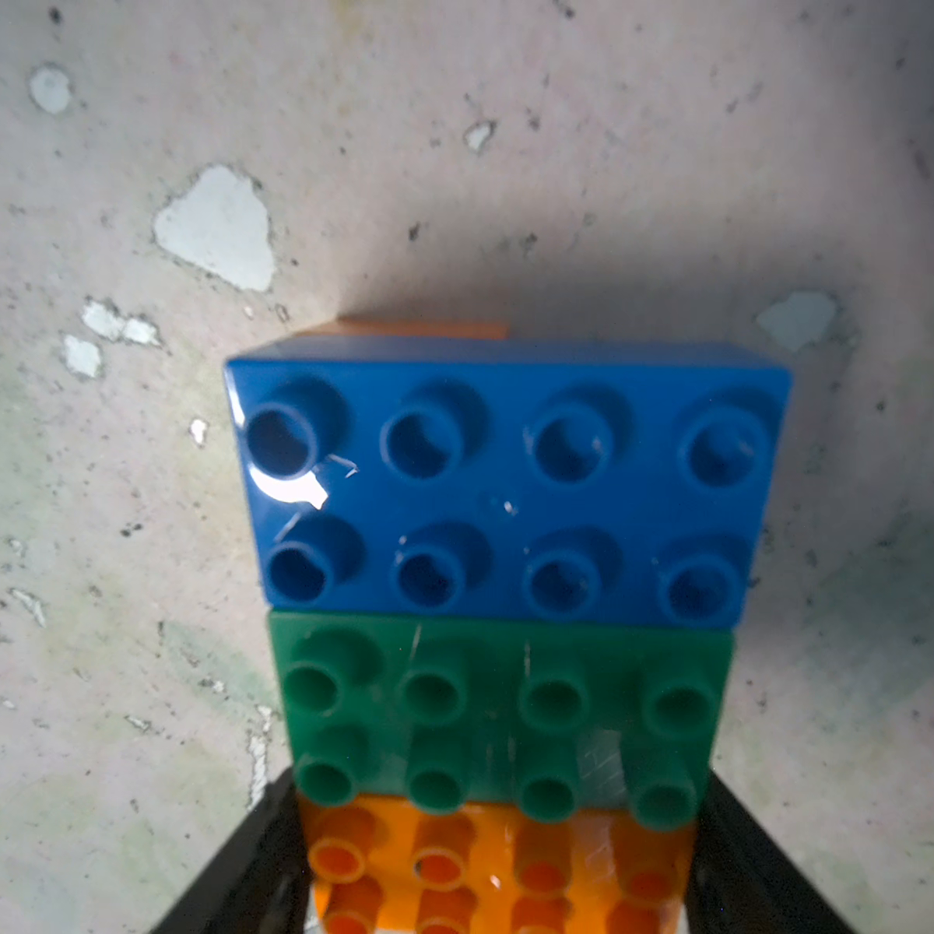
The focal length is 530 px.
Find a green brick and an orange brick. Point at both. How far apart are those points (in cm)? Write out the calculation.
Green brick: pixel (503, 711), depth ≈ 7.5 cm
Orange brick: pixel (503, 870), depth ≈ 8.4 cm
Offset in the image plane ≈ 2.7 cm
Depth offset = 8.4 − 7.5 = 0.9 cm
Straight-line distance = √(offset in the image plane² + depth offset²) = √(2.7² + 0.9²) = 2.8 cm
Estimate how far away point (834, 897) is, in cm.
14.0
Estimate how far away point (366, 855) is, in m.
0.081
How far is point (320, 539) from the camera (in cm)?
6.6
